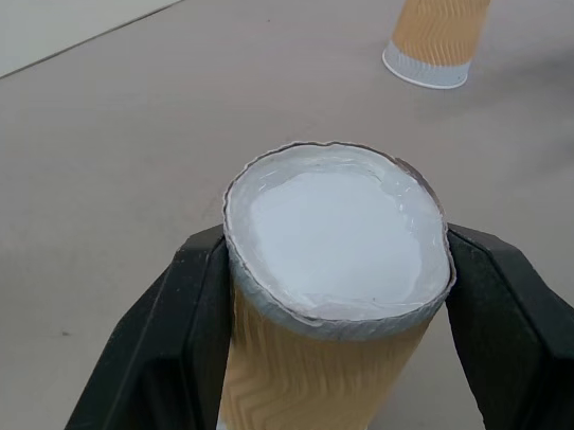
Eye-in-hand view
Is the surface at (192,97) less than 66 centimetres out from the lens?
yes

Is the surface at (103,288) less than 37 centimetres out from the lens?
yes

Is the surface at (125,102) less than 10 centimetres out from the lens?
no

